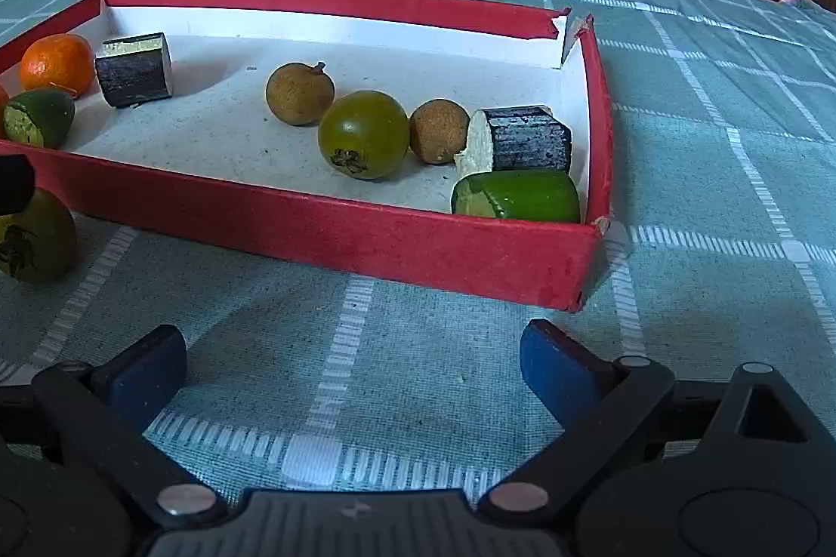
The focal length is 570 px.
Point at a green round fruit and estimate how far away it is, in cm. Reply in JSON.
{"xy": [365, 126], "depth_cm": 20.5}
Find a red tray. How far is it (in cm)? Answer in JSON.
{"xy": [500, 259], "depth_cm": 15.9}
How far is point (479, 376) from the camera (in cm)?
15.0
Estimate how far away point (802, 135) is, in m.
0.26
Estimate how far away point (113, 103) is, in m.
0.26
